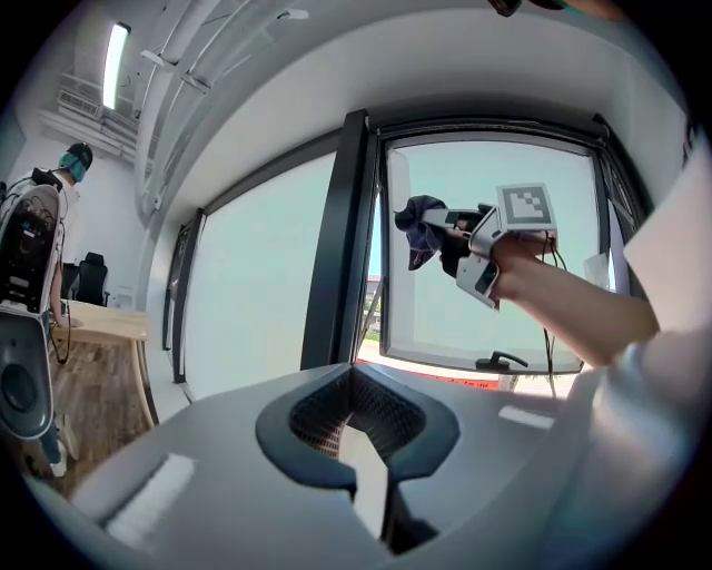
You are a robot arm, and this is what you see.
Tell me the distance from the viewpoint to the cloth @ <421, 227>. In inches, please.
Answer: Estimated at 10.2in.
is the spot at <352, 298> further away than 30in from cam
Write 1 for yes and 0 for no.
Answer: 0
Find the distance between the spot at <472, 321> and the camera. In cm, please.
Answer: The camera is 47.2cm from the spot at <472, 321>.
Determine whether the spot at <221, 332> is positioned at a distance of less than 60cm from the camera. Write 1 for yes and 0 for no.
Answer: 0
